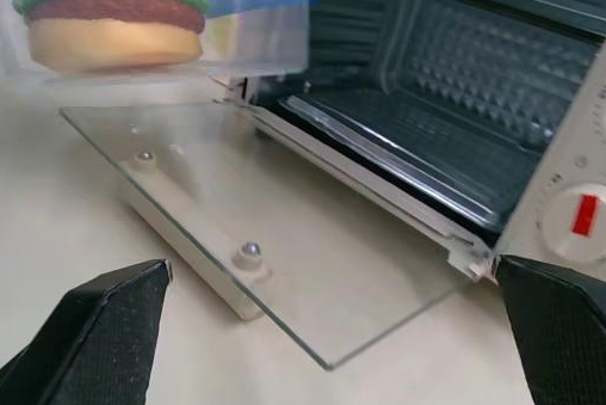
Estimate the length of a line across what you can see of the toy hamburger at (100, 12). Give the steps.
True span ≈ 8.5 cm
Edge pixels: (19, 12), (205, 12)
Apparent span = 205 - 19 = 186 px
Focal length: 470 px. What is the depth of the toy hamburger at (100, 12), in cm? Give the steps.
Distance = focal length · true span / apparent span = 470 · 8.5 / 186 = 21.5 cm
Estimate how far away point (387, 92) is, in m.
0.51
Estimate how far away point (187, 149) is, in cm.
38.9
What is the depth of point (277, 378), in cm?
21.9
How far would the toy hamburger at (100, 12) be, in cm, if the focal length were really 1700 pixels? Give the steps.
Distance = focal length · true span / apparent span = 1700 · 8.5 / 186 = 77.7 cm
